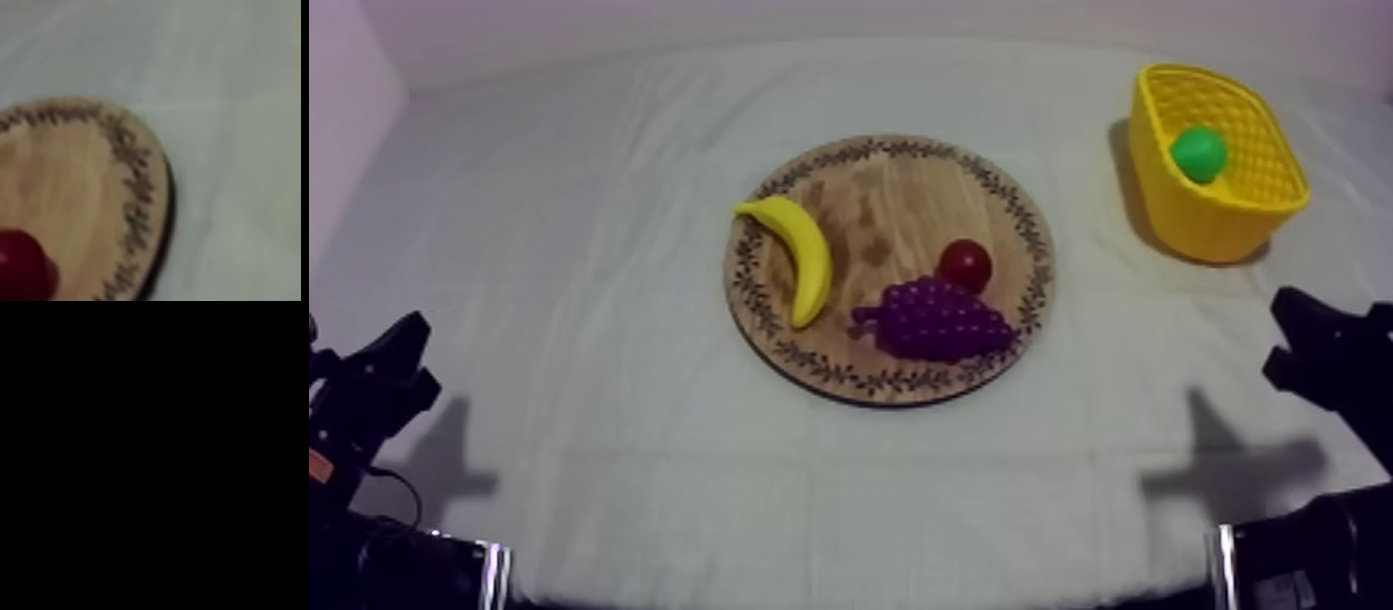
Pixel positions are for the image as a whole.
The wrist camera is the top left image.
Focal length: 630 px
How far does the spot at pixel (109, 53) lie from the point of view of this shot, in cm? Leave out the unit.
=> 57.2
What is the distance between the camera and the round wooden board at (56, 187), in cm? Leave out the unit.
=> 44.8
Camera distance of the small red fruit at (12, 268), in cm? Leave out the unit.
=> 35.9
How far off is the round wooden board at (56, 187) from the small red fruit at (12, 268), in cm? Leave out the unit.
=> 9.9
